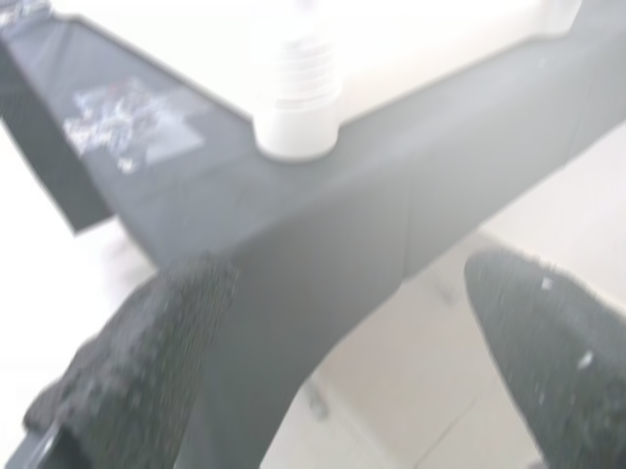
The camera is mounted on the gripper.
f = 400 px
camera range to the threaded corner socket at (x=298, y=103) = 22.1 cm.
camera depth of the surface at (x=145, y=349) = 6.2 cm.
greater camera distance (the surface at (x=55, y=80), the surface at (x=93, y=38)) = The surface at (x=93, y=38).
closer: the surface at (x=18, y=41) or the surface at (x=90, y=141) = The surface at (x=90, y=141).
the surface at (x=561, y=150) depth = 38.4 cm.
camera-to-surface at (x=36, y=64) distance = 40.0 cm.
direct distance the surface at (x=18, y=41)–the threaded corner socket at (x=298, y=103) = 43.5 cm.
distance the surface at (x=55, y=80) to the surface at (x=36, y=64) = 5.8 cm.
